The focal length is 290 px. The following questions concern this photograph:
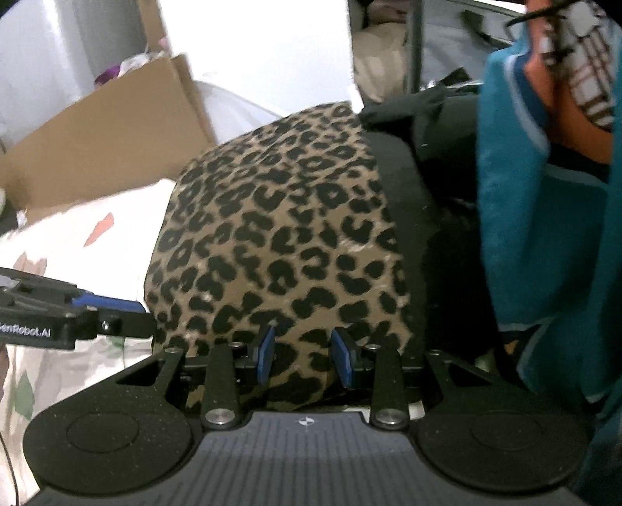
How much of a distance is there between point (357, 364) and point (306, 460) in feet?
0.173

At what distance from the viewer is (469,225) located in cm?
23.9

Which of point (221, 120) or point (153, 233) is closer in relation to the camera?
point (153, 233)

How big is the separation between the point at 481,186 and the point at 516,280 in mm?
59

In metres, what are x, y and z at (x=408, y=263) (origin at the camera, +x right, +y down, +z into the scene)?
(0.079, 0.001, 0.215)

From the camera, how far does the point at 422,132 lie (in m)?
0.308

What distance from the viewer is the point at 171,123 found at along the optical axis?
349mm

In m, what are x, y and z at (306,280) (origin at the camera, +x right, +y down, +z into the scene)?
(0.000, 0.013, 0.197)

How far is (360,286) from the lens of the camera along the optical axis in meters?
0.193

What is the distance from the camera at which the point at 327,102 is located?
34.8cm

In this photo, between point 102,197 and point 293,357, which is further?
point 102,197

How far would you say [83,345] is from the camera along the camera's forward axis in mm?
236

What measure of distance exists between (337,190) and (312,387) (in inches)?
6.37

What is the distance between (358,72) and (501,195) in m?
0.528

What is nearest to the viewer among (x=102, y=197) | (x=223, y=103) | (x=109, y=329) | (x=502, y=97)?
(x=502, y=97)

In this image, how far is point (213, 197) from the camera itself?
0.238 m

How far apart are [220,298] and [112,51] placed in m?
0.721

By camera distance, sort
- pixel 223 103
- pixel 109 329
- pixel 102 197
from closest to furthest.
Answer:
pixel 109 329, pixel 223 103, pixel 102 197

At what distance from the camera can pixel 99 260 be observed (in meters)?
0.329

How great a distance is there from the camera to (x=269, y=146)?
28.7 cm

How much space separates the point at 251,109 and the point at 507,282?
0.359 meters

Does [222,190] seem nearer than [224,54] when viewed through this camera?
Yes

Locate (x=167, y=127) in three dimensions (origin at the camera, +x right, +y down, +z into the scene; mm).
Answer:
(-202, -196, 353)
